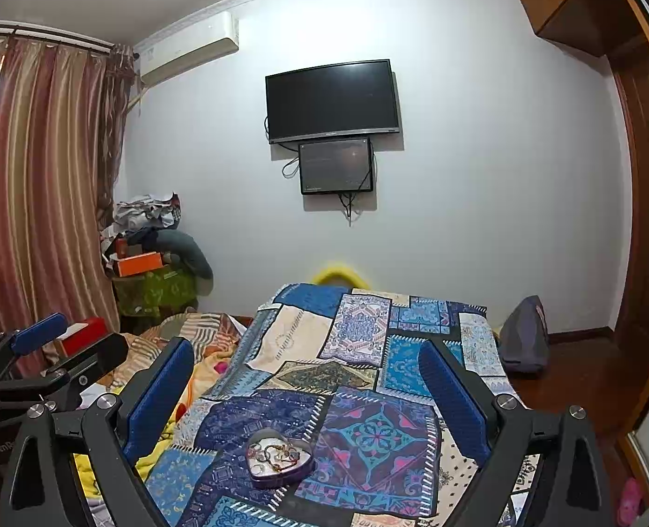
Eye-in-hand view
What's the z-distance of the surface at [174, 76] from the camera?
(A) 1.0 m
(B) 0.7 m
(C) 1.6 m
(D) 2.5 m
C
What's the z-distance of the surface at [78, 338] from the camera?
(A) 0.6 m
(B) 0.2 m
(C) 0.4 m
(D) 0.9 m
D
What's the z-distance of the surface at [388, 353] from the camera?
(A) 0.7 m
(B) 0.3 m
(C) 0.5 m
A
What's the z-distance of the surface at [162, 252] from the camera?
(A) 1.6 m
(B) 14.1 m
(C) 3.2 m
(D) 6.8 m
A
What's the z-distance of the surface at [403, 104] from the camera?
(A) 2.9 m
(B) 1.4 m
B
